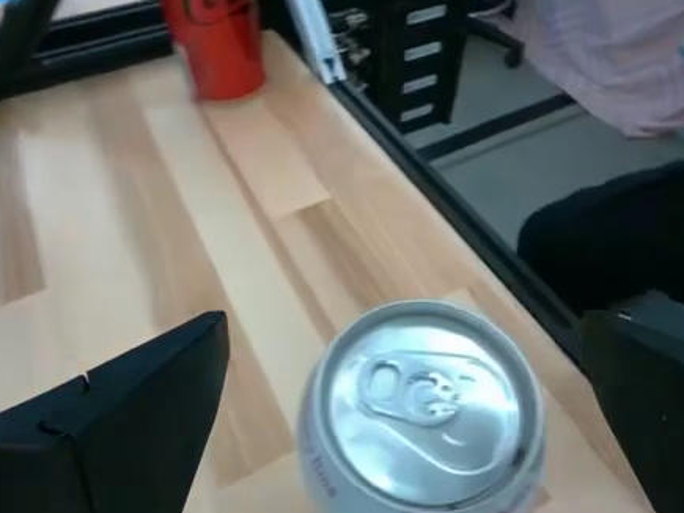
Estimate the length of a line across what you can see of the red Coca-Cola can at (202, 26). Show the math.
Physical size ≈ 6.2 cm
Edges: (169, 31), (257, 20)
Size in the image = √((257 − 169)² + (31 − 20)²) = 89 px
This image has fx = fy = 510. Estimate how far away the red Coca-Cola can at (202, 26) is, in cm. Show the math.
Depth = focal length × physical size ÷ size in the image = 510 × 6.2 ÷ 89 = 35.5 cm
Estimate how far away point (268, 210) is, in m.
0.340
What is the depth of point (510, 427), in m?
0.132
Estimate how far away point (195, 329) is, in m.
0.095
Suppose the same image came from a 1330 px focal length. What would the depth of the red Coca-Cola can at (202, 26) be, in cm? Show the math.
Depth = focal length × physical size ÷ size in the image = 1330 × 6.2 ÷ 89 = 92.7 cm
